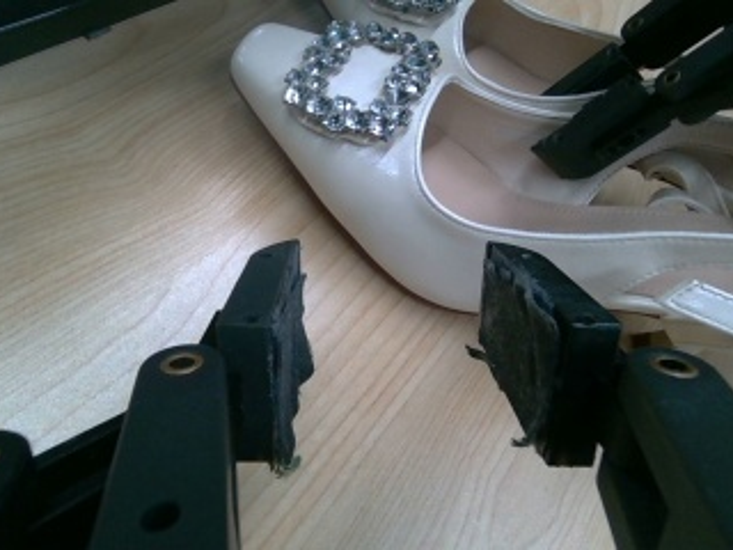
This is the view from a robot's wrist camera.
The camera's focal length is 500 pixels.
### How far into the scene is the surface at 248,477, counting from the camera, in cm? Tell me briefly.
In this image, the depth of the surface at 248,477 is roughly 13.5 cm.

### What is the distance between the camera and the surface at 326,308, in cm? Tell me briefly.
The distance from the camera to the surface at 326,308 is 16.7 cm.

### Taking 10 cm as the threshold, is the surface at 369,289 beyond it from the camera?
yes

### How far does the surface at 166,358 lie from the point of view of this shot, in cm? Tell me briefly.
Looking through the camera, the surface at 166,358 is about 7.1 cm away.

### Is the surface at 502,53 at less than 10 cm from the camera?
no

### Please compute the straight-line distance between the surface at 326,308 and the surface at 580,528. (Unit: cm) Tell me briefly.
As the crow flies, the surface at 326,308 to the surface at 580,528 is 11.2 cm.

